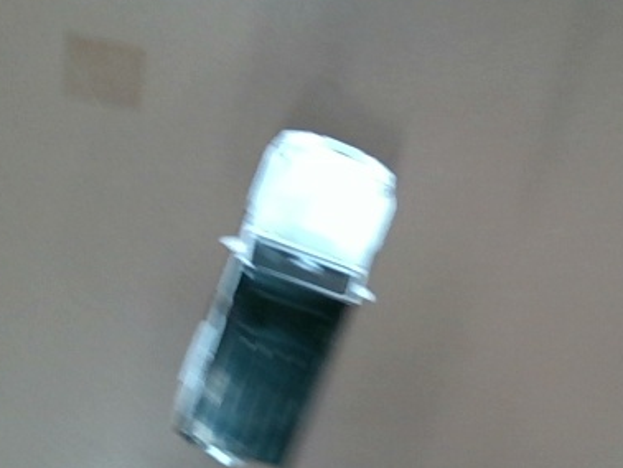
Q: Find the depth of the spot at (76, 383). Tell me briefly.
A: The camera is separated from the spot at (76, 383) by 11.0 inches.
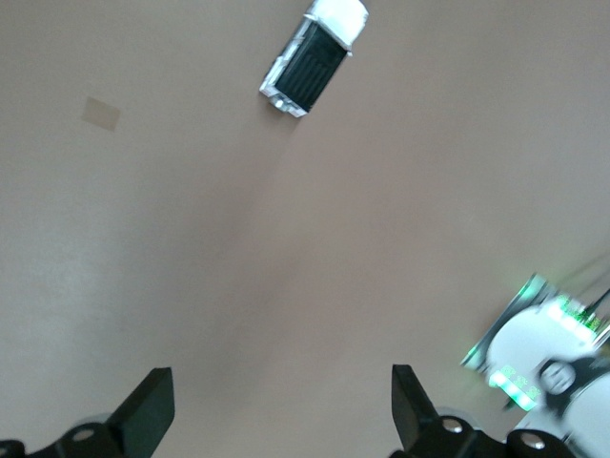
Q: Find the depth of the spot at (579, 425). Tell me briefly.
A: The camera is separated from the spot at (579, 425) by 19.5 inches.
